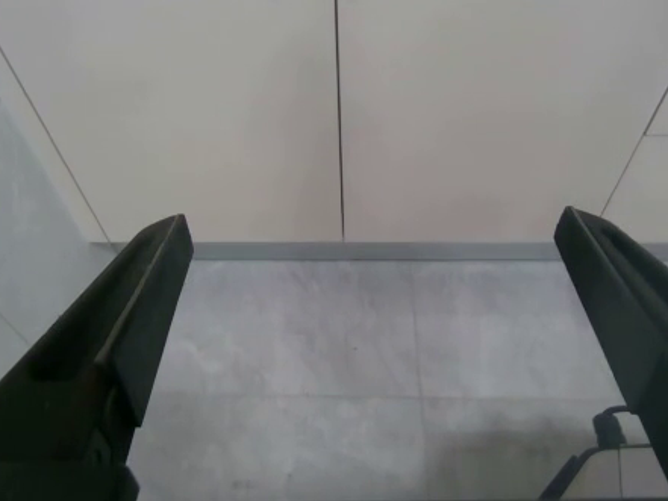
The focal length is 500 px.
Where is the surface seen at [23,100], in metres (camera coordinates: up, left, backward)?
(0.206, 0.426, -0.673)

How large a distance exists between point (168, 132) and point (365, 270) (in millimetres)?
475

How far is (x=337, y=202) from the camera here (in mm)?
807

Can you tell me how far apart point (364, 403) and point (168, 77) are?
0.58 metres

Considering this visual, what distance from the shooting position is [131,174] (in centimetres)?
77.4

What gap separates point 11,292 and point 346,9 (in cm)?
59.8

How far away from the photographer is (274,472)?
2.488 feet

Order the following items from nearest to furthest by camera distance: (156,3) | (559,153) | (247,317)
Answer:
1. (156,3)
2. (559,153)
3. (247,317)

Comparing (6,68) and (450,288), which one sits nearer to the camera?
(6,68)

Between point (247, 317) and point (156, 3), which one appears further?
point (247, 317)

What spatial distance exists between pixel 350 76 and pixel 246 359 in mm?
523

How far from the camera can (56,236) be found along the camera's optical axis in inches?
31.93

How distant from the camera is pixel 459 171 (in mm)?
748

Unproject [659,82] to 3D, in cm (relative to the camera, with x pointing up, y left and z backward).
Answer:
(21.8, -42.4, -62.3)

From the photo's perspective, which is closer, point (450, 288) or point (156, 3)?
point (156, 3)

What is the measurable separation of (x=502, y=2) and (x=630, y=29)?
0.539 ft

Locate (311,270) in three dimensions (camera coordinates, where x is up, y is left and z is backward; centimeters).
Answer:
(-4.1, 4.4, -101.4)

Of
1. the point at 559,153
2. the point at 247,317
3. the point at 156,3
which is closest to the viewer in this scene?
the point at 156,3

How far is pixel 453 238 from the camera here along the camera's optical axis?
0.87 m

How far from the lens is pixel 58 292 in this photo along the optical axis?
2.677 ft

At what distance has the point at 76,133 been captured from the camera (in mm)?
715

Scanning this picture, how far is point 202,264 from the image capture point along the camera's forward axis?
102.8 centimetres

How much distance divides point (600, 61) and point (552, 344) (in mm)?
490
